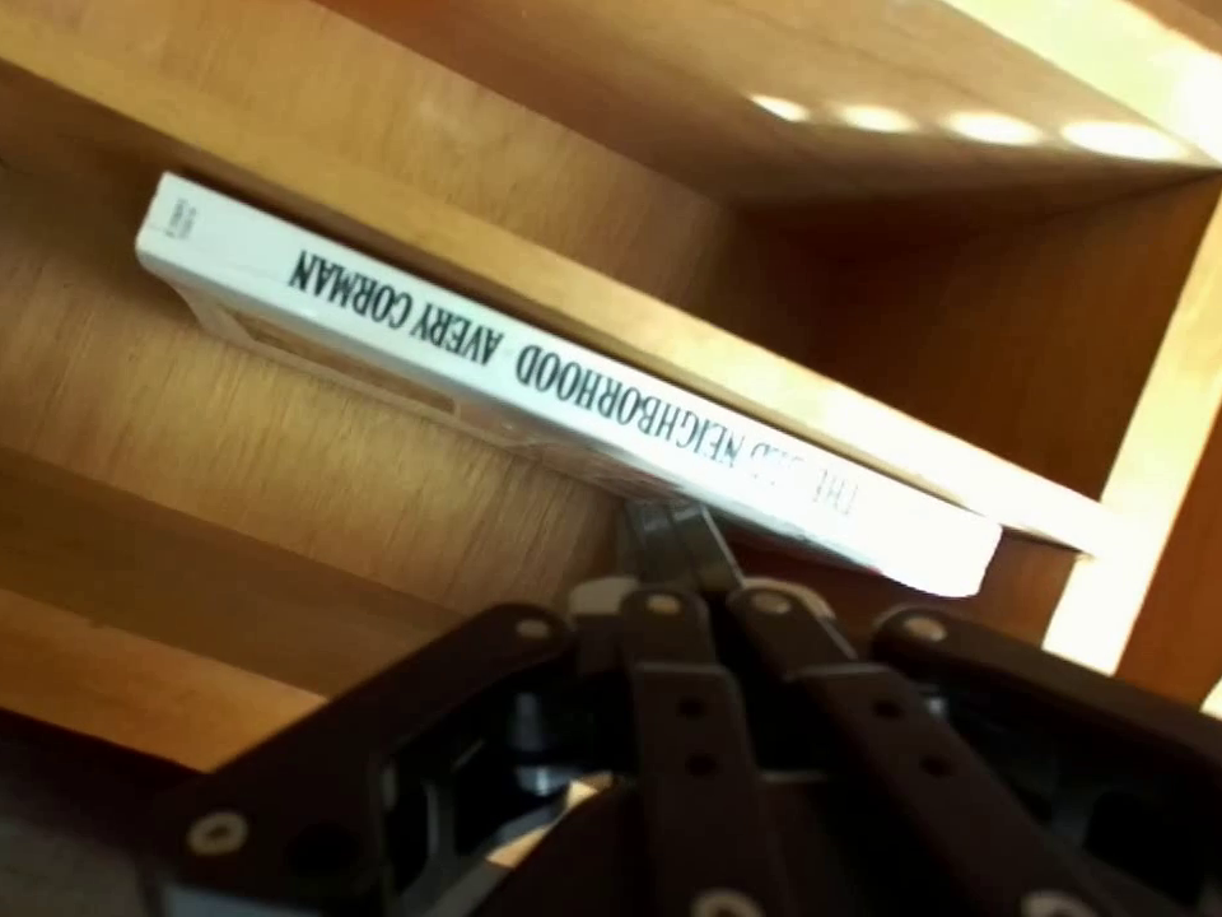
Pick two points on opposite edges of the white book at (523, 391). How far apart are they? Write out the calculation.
Real size ≈ 17.8 cm
Edges: (141, 230), (980, 584)
Size in pixels = √((980 - 141)² + (584 - 230)²) = 911 px
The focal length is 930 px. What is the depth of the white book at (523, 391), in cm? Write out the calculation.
Depth = focal length · real size / size in pixels = 930 · 17.8 / 911 = 18.2 cm
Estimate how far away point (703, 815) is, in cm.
7.9
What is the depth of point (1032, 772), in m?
0.110
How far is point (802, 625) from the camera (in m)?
0.121
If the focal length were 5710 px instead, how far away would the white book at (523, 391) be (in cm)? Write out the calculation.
Depth = focal length · real size / size in pixels = 5710 · 17.8 / 911 = 111.6 cm
